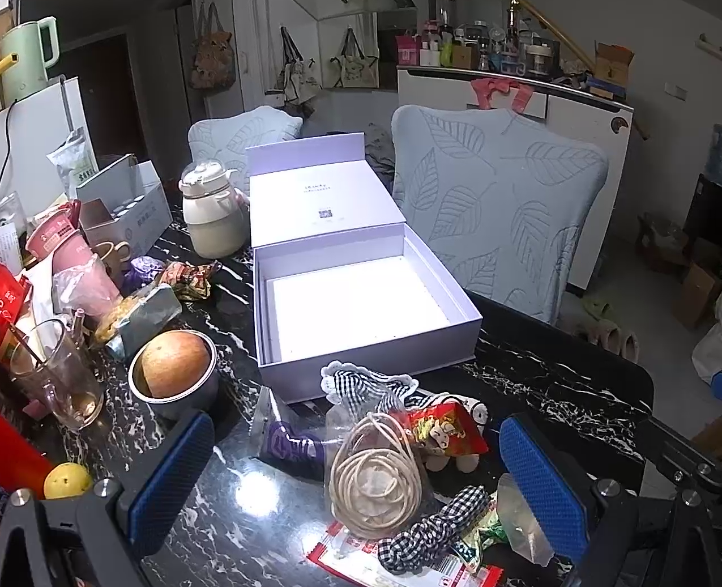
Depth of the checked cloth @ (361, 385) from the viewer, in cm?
27.2
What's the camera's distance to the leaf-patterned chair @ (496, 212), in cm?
62.0
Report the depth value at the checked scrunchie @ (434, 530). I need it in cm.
19.1
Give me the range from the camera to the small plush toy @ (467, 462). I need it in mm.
247
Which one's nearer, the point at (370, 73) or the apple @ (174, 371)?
apple @ (174, 371)
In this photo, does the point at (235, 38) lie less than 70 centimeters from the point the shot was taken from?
no
